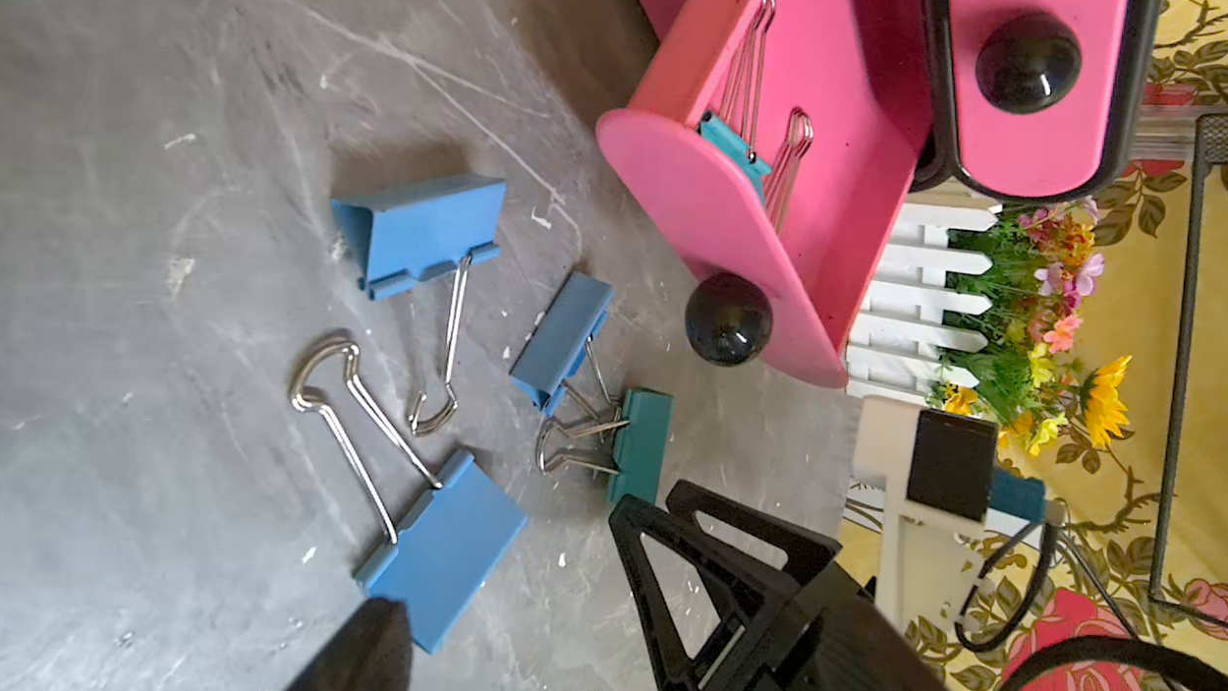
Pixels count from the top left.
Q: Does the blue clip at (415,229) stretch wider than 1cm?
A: Yep.
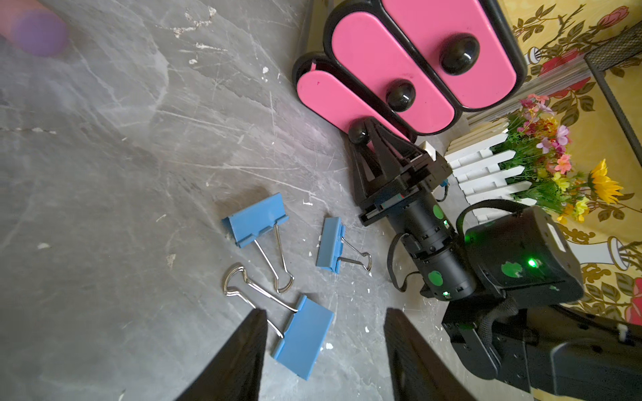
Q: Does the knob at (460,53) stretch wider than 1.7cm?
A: Yep.
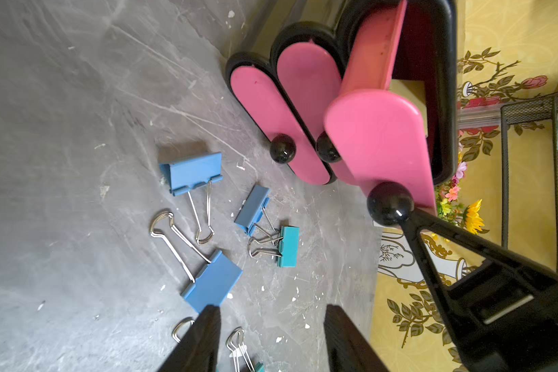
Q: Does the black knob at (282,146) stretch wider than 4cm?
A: Nope.
